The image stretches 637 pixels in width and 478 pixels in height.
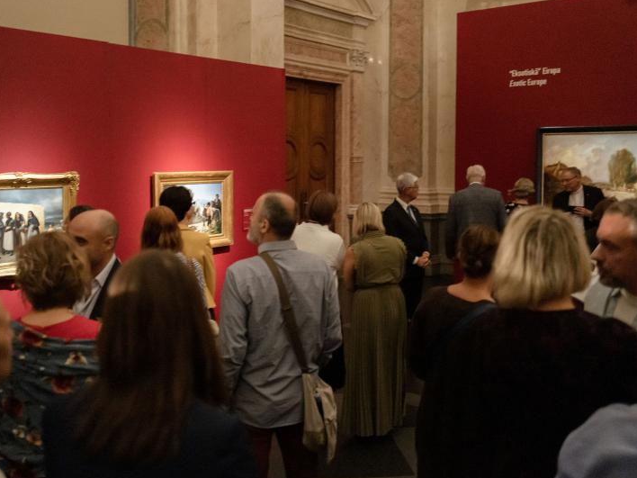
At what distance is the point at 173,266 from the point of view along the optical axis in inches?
63.2

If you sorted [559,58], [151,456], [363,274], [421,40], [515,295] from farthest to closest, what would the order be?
[421,40] > [559,58] > [363,274] > [515,295] > [151,456]

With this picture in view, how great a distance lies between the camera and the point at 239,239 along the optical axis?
24.9 feet

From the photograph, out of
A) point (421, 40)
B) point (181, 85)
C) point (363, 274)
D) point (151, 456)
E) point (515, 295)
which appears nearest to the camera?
point (151, 456)

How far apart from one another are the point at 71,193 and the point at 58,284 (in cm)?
366

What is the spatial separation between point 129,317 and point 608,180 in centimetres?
924

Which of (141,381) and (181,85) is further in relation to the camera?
(181,85)

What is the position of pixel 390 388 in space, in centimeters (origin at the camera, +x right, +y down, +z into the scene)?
(55, 115, 543)

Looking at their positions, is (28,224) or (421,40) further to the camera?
(421,40)

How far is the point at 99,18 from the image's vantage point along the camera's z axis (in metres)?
8.42

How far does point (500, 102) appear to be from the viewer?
1077cm

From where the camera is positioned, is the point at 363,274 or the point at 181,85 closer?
the point at 363,274

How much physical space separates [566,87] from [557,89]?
0.13 m

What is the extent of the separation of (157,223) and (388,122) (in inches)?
375

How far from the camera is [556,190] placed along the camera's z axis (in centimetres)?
1025

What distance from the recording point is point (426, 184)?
507 inches

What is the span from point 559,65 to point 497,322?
8.79 metres

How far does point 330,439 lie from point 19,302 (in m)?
3.29

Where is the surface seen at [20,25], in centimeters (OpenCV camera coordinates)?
(-328, -235, 750)

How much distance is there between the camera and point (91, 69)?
583 centimetres

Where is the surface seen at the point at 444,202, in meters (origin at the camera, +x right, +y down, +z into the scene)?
(2.29, -0.66, 12.97)

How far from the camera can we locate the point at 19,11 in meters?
7.47

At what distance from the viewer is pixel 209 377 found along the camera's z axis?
62.6 inches
